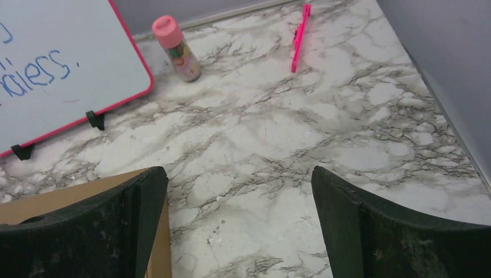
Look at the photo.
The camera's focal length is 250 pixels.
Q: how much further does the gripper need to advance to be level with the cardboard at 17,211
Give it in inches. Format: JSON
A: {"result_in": 2.9}
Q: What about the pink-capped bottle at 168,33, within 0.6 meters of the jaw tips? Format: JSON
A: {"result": true}
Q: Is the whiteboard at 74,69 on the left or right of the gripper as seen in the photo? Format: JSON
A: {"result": "left"}
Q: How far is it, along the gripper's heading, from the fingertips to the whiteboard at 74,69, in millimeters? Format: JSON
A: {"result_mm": 299}
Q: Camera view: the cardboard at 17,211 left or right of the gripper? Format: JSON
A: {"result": "left"}
